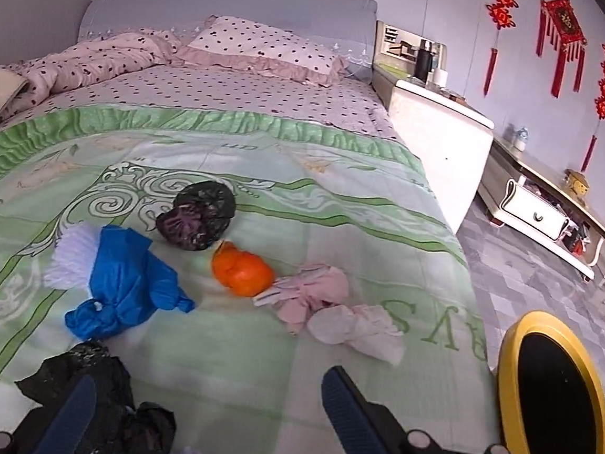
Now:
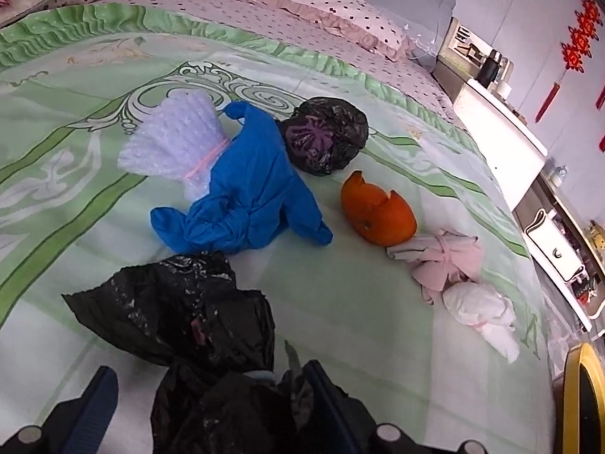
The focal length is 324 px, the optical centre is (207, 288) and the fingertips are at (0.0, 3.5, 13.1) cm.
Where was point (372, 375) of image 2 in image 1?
[222, 402]
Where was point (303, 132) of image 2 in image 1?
[175, 222]
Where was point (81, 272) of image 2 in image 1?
[30, 360]
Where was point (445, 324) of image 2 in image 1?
[308, 348]
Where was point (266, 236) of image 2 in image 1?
[135, 317]
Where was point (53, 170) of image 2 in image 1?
[11, 292]
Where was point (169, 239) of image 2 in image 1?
[76, 332]
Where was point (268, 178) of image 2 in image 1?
[119, 282]
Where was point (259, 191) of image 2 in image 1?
[115, 292]
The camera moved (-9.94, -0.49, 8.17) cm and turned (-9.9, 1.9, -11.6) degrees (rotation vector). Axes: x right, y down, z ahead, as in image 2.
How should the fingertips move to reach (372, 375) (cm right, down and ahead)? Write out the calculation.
In image 1: (222, 402)
Lens distortion: too large to triangulate
Depth ≈ 15.4 cm
Right of the camera ≈ 8.9 cm
Down from the camera ≈ 4.7 cm
Offset = (right, down, depth) - fingertips = (8.9, 4.7, 15.4) - (0.0, 3.5, 13.1) = (8.9, 1.2, 2.3) cm
Between the fingers? no
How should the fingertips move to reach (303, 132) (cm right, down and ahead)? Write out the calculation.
In image 1: (175, 222)
Lens distortion: too large to triangulate
Depth ≈ 22.7 cm
Right of the camera ≈ 7.6 cm
Down from the camera ≈ -12.3 cm
Offset = (right, down, depth) - fingertips = (7.6, -12.3, 22.7) - (0.0, 3.5, 13.1) = (7.6, -15.8, 9.6) cm
Between the fingers? no
